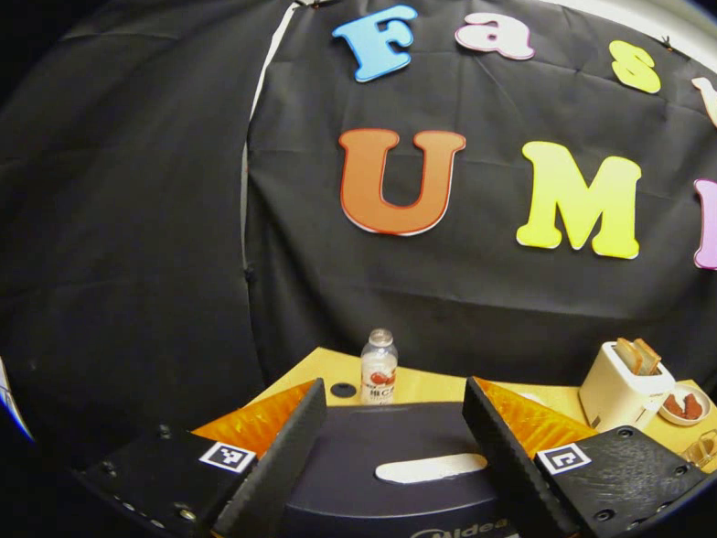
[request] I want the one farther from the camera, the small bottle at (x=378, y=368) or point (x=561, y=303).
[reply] point (x=561, y=303)
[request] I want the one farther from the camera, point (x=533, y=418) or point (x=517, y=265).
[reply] point (x=517, y=265)
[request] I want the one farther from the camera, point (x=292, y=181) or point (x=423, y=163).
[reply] point (x=292, y=181)
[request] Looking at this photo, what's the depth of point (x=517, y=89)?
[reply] approximately 503 millimetres
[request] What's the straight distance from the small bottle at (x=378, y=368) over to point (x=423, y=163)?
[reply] approximately 503 millimetres
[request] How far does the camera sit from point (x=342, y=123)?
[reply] approximately 663 millimetres
